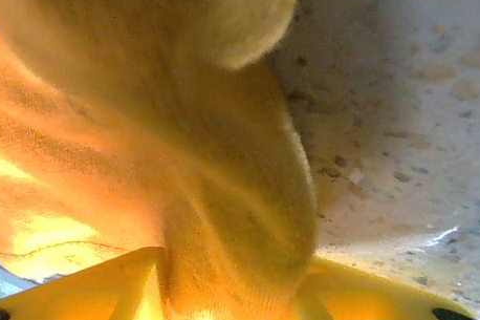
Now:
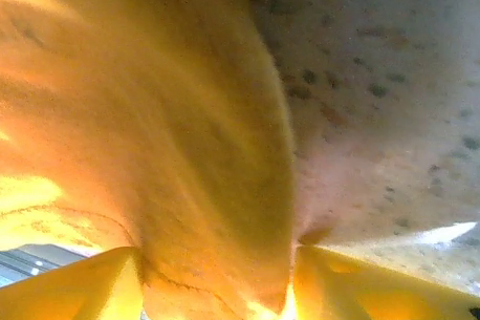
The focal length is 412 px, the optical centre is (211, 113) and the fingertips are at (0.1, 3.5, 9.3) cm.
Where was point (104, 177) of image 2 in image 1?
[139, 226]
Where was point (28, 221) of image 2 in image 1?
[62, 255]
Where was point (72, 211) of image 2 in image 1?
[105, 247]
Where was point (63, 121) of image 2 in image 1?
[105, 177]
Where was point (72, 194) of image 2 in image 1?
[107, 234]
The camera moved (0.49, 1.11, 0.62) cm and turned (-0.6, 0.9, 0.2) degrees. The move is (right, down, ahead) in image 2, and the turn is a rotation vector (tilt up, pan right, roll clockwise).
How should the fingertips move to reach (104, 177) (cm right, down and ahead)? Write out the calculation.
Match in image 1: (139, 226)
Lens distortion: small
Without the rotation = (139, 226) rotated by (0.6, -0.9, -0.2) degrees = (133, 222)
Shift in y = 222 − 177 = 45 px
Pixels from centre = 222 − 113 = 109 px
Depth = (focal length × move down − pixels from centre × move ahead) / shift = (412 × 1.11 − 109 × 0.62) / 45 = (457.32 − 67.58) / 45 = 389.74 / 45 = 8.7 cm
Right of the camera = (x − centre x) × depth / focal length = (104 − 211) × 8.7 / 412 = -2.3 cm
Down from the camera = (y − centre y) × depth / focal length = (177 − 113) × 8.7 / 412 = 1.4 cm
Offset = (right, down, depth) − fingertips = (-2.3, 1.4, 8.7) − (0.1, 3.5, 9.3) = (-2.4, -2.1, -0.6) cm
Is that point where the fingertips would close? no
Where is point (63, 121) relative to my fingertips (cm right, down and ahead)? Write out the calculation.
Match in image 1: (105, 177)
Lens distortion: small
Without the rotation = (105, 177) rotated by (0.6, -0.9, -0.2) degrees = (98, 173)
Shift in y = 173 − 121 = 52 px
Pixels from centre = 173 − 113 = 60 px
Depth = (focal length × move down − pixels from centre × move ahead) / shift = (412 × 1.11 − 60 × 0.62) / 52 = (457.32 − 37.2) / 52 = 420.12 / 52 = 8.1 cm
Right of the camera = (x − centre x) × depth / focal length = (63 − 211) × 8.1 / 412 = -2.9 cm
Down from the camera = (y − centre y) × depth / focal length = (121 − 113) × 8.1 / 412 = 0.2 cm
Offset = (right, down, depth) − fingertips = (-2.9, 0.2, 8.1) − (0.1, 3.5, 9.3) = (-3.0, -3.3, -1.2) cm
Is that point where the fingertips would close? no
